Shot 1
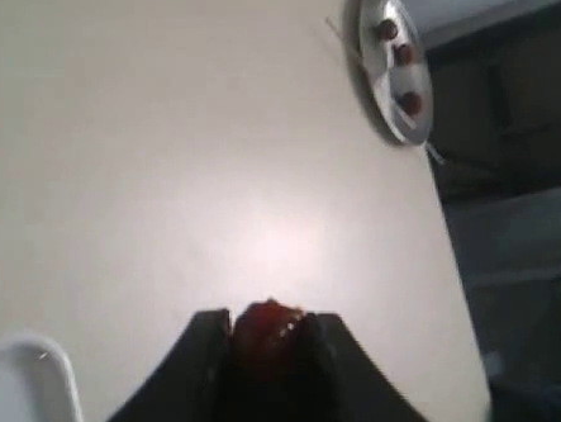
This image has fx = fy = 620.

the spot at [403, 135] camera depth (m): 0.765
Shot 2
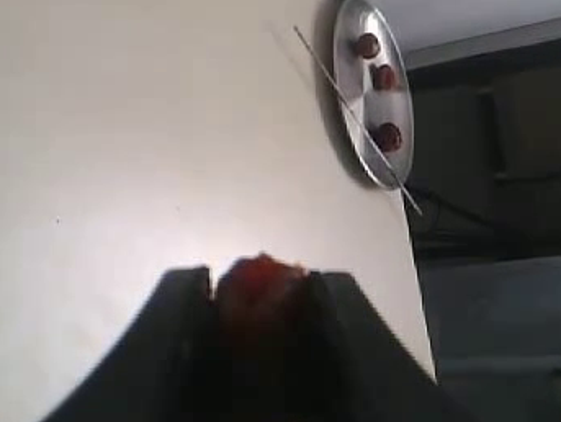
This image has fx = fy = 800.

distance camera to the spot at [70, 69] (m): 0.435
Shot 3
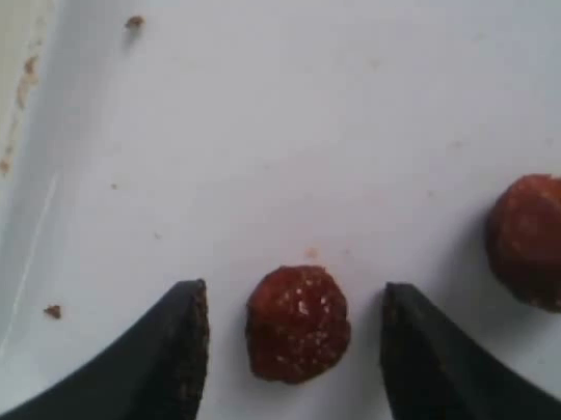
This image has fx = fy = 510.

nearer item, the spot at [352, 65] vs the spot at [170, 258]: spot at [352, 65]
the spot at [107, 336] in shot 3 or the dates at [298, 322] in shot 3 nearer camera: dates at [298, 322] in shot 3
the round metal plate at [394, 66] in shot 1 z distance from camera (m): 0.812
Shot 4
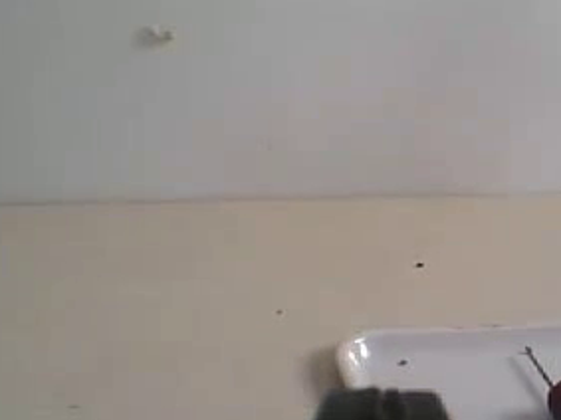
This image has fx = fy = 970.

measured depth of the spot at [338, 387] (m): 0.533
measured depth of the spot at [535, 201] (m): 0.801
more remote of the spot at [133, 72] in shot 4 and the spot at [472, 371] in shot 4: spot at [133, 72] in shot 4
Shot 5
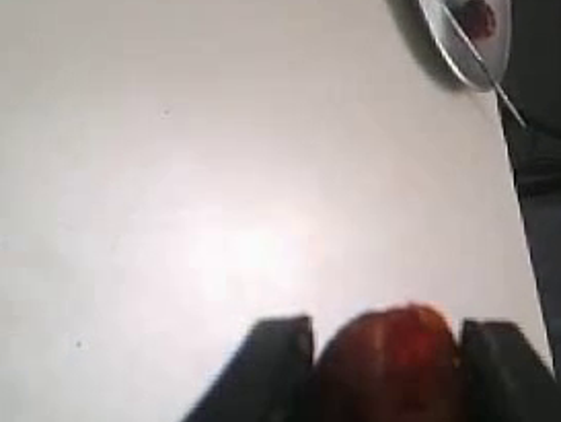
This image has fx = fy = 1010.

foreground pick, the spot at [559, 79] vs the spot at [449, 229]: spot at [449, 229]
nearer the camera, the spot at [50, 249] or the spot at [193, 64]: spot at [50, 249]
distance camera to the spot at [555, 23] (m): 3.314
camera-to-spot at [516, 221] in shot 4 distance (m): 0.759
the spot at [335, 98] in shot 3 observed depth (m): 0.113
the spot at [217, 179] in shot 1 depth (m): 0.467
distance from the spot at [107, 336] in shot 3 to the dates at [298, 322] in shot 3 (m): 0.061
